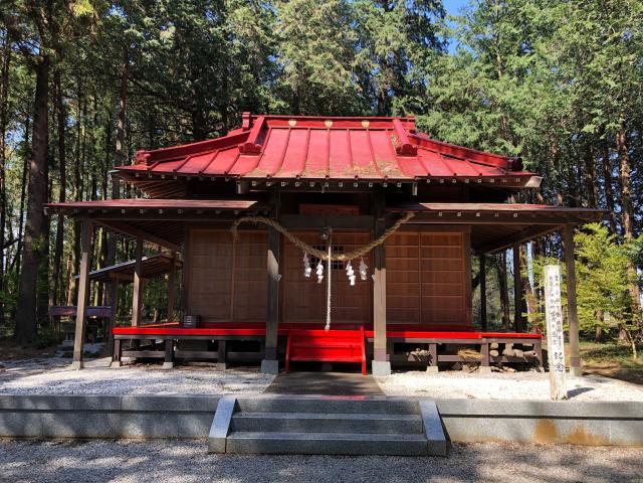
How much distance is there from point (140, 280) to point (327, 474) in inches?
345

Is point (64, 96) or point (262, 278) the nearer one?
point (262, 278)

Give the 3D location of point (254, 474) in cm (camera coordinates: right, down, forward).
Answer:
(-63, 220, 428)

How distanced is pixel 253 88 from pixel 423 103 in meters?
7.75

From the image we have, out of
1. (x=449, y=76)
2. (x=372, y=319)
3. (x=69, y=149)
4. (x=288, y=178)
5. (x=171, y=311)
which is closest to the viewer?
(x=288, y=178)

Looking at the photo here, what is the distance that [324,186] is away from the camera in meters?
7.96

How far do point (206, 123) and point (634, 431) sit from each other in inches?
822

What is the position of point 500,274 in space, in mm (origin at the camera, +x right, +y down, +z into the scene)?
(9051, 1648, 22875)

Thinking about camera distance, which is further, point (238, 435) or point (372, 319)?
point (372, 319)

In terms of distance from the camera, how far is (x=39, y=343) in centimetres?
1423

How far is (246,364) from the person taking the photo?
9.41m

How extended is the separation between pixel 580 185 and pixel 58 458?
2324 centimetres

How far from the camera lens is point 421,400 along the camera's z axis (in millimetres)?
5352

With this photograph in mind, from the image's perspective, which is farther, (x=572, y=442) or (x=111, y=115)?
(x=111, y=115)

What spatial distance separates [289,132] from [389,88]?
11538 mm

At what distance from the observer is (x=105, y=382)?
23.1 feet

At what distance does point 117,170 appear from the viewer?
9.42 metres

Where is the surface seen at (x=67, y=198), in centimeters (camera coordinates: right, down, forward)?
(-1649, -277, 2945)

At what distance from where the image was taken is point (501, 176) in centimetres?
934

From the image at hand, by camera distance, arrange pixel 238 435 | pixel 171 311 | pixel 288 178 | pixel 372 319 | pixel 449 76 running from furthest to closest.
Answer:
pixel 449 76 > pixel 171 311 > pixel 372 319 > pixel 288 178 > pixel 238 435

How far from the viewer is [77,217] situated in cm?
875

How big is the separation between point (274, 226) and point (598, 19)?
12.9 m

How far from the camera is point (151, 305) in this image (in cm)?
2420
